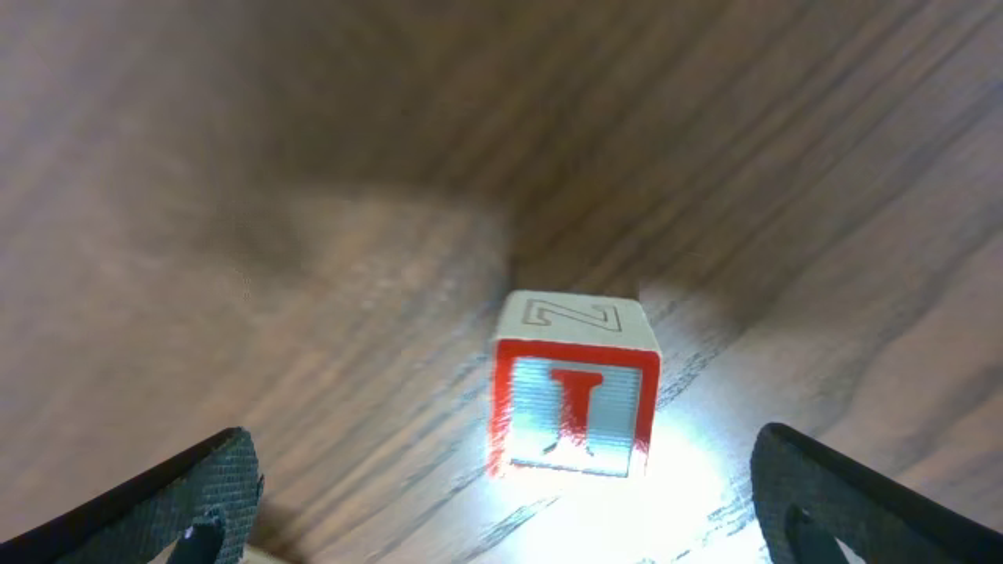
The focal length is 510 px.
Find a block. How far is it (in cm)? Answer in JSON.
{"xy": [575, 345], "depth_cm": 8.9}
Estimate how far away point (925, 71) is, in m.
0.099
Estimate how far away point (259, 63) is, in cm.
11.6
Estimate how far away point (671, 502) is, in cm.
12.9
